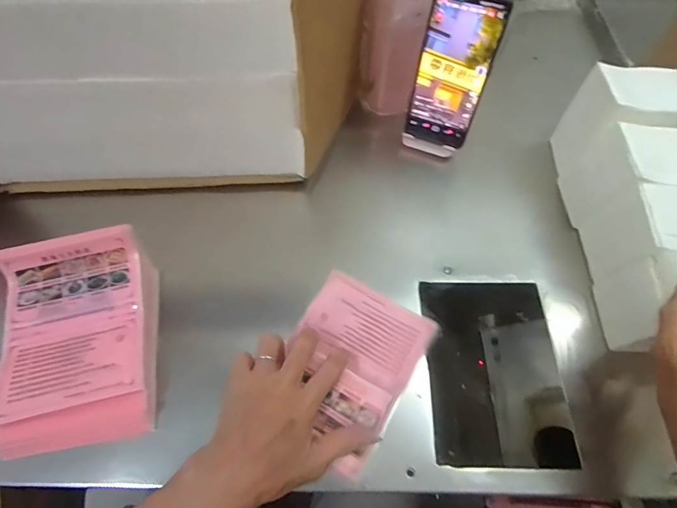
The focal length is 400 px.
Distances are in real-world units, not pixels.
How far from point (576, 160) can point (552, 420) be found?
0.297 meters

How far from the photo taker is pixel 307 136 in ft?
1.418

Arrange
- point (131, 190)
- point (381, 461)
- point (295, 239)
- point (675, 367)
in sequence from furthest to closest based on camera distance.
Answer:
point (295, 239) → point (131, 190) → point (381, 461) → point (675, 367)

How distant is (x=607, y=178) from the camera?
1.317 ft

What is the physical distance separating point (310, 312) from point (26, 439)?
257 mm

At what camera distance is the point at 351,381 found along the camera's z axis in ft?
1.193

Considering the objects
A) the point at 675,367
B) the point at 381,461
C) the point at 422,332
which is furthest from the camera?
the point at 422,332

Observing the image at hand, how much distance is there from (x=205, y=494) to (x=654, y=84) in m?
0.551

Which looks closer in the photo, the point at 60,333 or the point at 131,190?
the point at 60,333

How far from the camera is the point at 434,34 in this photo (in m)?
0.421

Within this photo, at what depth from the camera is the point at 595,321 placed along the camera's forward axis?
0.403 m

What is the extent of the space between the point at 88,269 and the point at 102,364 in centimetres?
10.2

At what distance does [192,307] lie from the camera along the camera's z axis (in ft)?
2.041

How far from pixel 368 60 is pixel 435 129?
0.381 feet

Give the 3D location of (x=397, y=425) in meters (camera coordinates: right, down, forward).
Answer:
(0.052, 0.153, 0.361)

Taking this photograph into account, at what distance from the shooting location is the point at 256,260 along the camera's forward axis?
0.621m

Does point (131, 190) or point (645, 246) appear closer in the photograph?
point (645, 246)

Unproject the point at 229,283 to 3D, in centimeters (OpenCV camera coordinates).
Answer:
(-17.2, 4.7, 62.9)

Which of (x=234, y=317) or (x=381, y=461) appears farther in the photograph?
(x=234, y=317)

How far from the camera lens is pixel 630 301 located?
0.374 metres

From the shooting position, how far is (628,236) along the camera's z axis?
1.235ft

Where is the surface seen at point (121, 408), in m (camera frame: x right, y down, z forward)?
(-0.186, 0.132, 0.341)

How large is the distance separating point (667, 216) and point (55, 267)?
0.565 m
